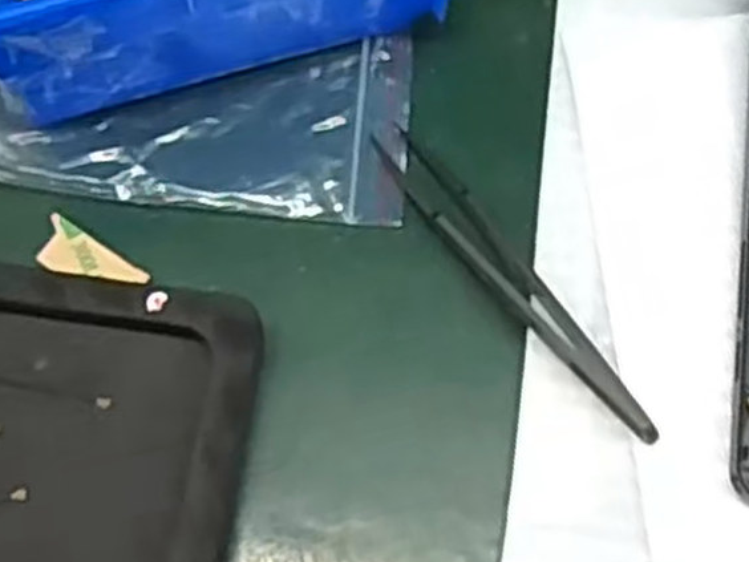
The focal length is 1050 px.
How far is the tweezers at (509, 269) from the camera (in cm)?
29.0
